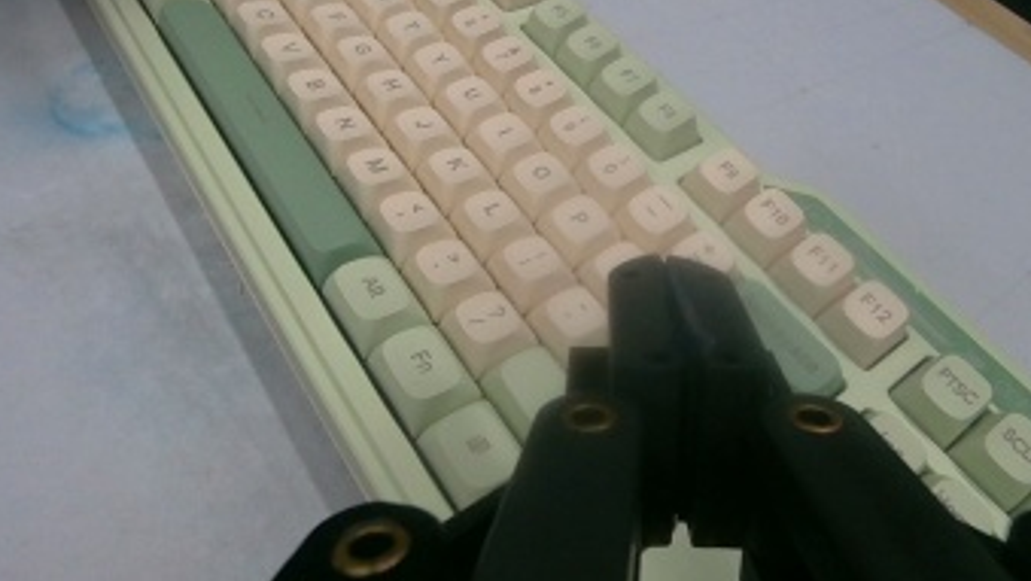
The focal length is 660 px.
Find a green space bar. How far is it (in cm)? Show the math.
Location: (323, 226)
Opposite edges: (235, 154), (291, 117)
Size in pixels = √((291 - 235)² + (154 - 117)²) = 67 px
Physical size ≈ 1.8 cm
Depth = focal length · physical size / size in pixels = 660 · 1.8 / 67 = 17.7 cm
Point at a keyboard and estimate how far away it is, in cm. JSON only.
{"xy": [442, 150], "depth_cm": 18.8}
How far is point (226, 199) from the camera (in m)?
0.17
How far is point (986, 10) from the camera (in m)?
0.42
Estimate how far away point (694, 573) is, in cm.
13.4
